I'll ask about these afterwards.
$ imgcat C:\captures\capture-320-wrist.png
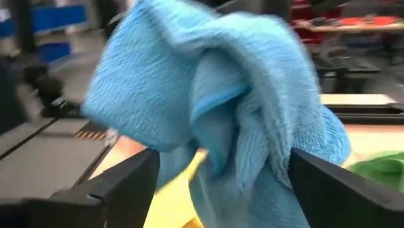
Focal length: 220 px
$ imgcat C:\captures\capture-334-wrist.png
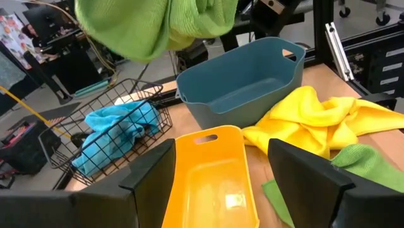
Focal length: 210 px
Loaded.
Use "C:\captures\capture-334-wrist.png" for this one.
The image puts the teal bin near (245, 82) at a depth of 57.8 cm.
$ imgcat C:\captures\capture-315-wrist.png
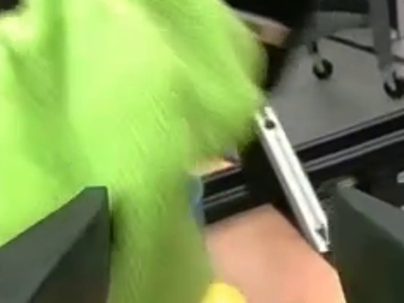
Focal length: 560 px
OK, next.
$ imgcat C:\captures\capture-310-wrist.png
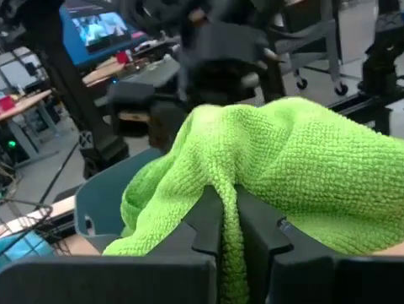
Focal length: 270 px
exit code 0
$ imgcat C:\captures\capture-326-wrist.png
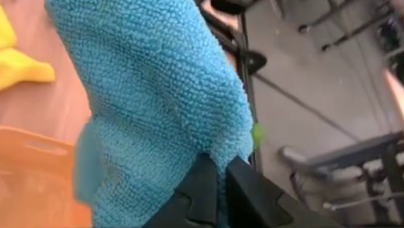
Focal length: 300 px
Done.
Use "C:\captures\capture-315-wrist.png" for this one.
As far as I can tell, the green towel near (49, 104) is 12.3 cm from the camera.
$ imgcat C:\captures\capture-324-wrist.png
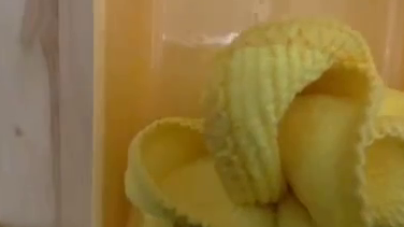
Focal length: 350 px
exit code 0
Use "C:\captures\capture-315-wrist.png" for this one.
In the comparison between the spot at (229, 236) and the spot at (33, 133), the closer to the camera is the spot at (33, 133).
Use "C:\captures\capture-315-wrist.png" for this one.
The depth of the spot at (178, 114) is 11.9 cm.
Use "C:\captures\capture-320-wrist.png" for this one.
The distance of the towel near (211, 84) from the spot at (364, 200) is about 6.4 cm.
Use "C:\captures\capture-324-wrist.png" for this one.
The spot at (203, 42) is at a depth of 14.0 cm.
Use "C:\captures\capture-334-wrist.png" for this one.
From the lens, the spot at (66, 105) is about 378.3 cm away.
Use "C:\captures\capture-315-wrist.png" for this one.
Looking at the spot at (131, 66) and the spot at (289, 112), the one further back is the spot at (289, 112).
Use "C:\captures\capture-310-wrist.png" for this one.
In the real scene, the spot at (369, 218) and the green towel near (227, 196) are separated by 5.6 cm, point to point.
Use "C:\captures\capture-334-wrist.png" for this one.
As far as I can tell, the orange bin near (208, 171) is 40.9 cm from the camera.
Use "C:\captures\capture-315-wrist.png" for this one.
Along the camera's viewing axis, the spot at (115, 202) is 11.3 cm out.
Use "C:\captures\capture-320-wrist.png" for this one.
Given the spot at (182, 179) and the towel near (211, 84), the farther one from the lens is the spot at (182, 179).
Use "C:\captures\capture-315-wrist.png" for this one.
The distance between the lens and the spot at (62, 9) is 12.2 cm.
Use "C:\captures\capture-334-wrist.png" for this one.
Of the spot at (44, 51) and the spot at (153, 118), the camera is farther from the spot at (44, 51).
